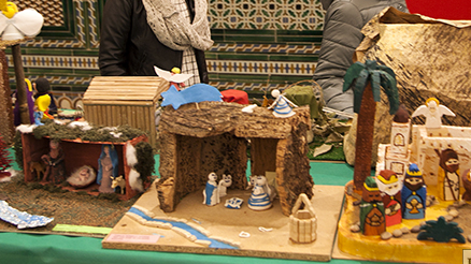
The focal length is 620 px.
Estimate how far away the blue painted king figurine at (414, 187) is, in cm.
170.6
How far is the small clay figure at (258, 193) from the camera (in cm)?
184.9
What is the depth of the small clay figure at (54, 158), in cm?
206.6
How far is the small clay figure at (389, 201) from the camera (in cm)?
168.0
